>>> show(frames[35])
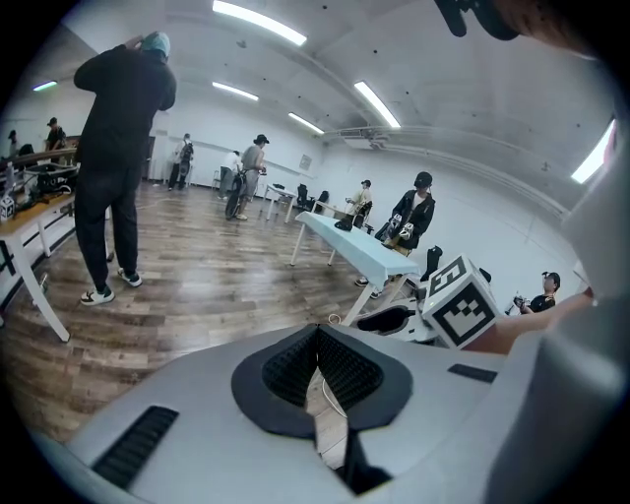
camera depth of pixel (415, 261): 3.03 m
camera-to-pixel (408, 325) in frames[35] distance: 0.17 m
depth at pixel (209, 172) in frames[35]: 3.99 m
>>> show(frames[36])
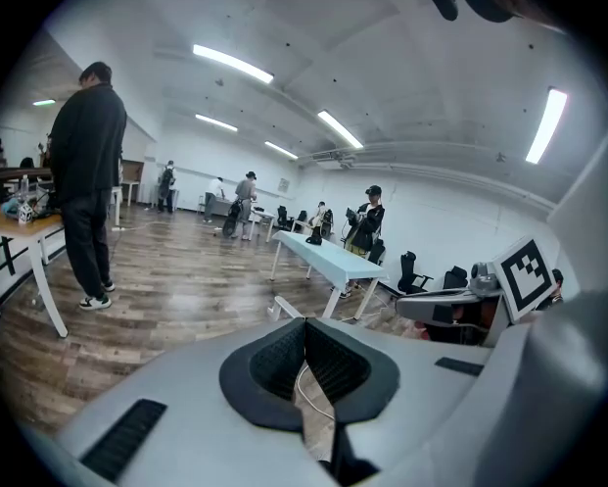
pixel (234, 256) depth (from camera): 2.50 m
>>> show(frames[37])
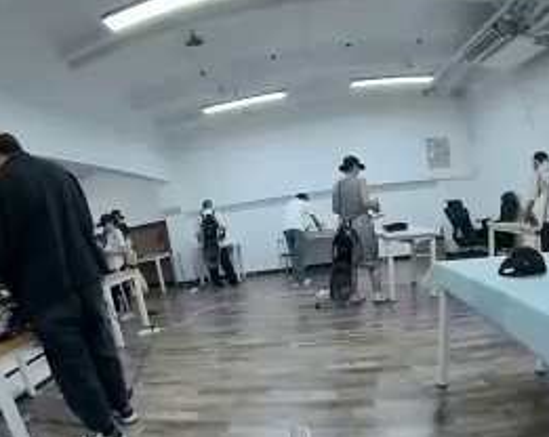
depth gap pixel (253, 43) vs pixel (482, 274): 2.95 m
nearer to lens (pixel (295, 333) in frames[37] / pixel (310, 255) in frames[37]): pixel (295, 333) in frames[37]
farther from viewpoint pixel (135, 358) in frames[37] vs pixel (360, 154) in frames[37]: pixel (360, 154) in frames[37]
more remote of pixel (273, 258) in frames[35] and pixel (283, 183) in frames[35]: pixel (283, 183) in frames[35]
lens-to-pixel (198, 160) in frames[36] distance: 4.11 m
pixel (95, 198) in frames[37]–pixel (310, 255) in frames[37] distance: 4.75 m
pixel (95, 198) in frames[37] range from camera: 6.46 m
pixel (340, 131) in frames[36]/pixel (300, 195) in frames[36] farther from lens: pixel (300, 195) in frames[36]
